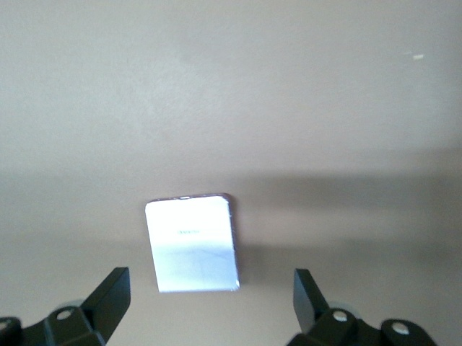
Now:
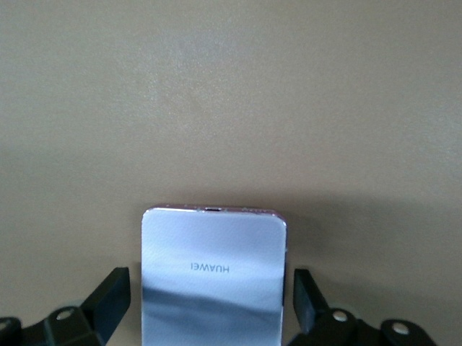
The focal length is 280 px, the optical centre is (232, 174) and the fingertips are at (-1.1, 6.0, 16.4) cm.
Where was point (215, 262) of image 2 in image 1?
[191, 229]
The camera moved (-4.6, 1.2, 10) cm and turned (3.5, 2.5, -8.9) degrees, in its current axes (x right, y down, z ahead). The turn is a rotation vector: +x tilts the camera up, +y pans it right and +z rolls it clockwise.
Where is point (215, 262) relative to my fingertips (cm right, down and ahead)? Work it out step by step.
Match in image 1: (191, 229)
Lens distortion: small
With the camera's turn undone = (191, 229) rotated by (-3.5, -2.5, 8.9) degrees = (168, 239)
Disparity in x = 168 - 215 = -47 px
Pixels from centre = 168 - 232 = -64 px
Depth = (focal length · move right - pixels from centre · move ahead) / disparity = (280 · (-4.6) - (-64) · 10) / (-47) = (-1288 - (-640)) / (-47) = -648 / (-47) = 13.8 cm
Right of the camera = (x - centre x) · depth / focal length = (215 - 232) · 13.8 / 280 = -0.8 cm
Down from the camera = (y - centre y) · depth / focal length = (262 - 174) · 13.8 / 280 = 4.3 cm
From the fingertips = (right, down, depth) - fingertips = (-0.8, 4.3, 13.8) - (-1.1, 6.0, 16.4) = (0.3, -1.7, -2.6) cm
Would closing now pinch that exact spot? no
